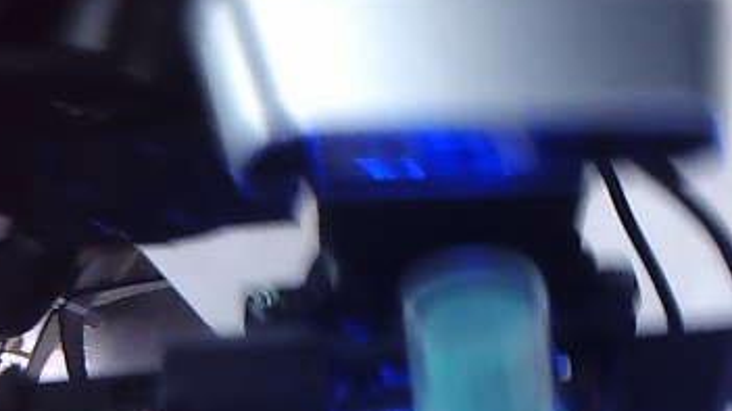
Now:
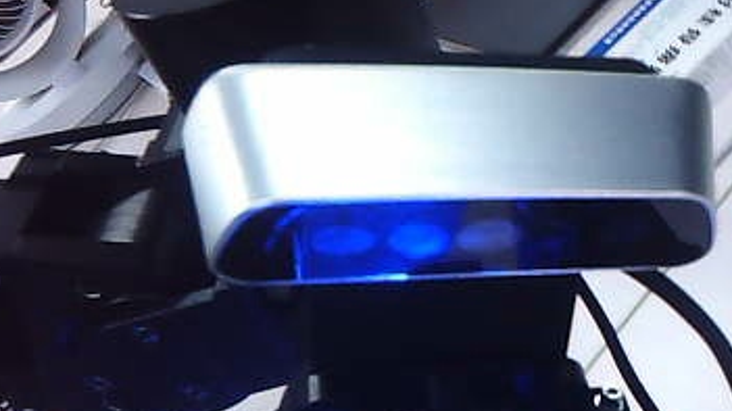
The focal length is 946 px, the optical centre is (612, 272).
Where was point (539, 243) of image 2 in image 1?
moved
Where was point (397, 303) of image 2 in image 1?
moved
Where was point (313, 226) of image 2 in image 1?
moved
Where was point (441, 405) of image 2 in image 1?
moved
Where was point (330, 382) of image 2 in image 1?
moved
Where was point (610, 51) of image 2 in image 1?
out of view
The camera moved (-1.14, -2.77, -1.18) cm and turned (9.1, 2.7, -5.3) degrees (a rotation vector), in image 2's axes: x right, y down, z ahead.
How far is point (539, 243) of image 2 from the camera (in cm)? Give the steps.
Same point in image 1: it moved, so can't triangulate
Depth by eye ≈ 15.8 cm
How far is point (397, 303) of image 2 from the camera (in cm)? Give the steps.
Same point in image 1: it moved, so can't triangulate
Depth by eye ≈ 18.8 cm
